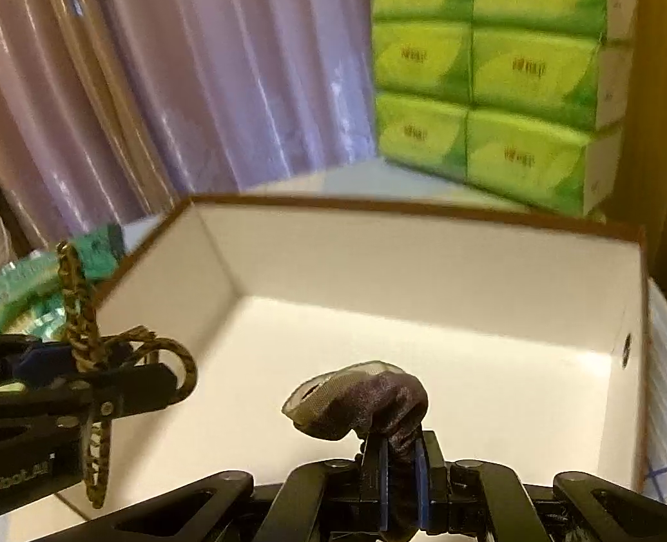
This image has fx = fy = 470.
* **the spot at pixel (88,323)-the spot at pixel (247,167) closer to camera:** the spot at pixel (88,323)
* **depth of the spot at pixel (571,484):** 3.0 inches
* **depth gap the spot at pixel (473,140) vs the spot at pixel (567,520):** 15.1 inches
* **viewer distance to the spot at pixel (254,327):** 16.4 inches
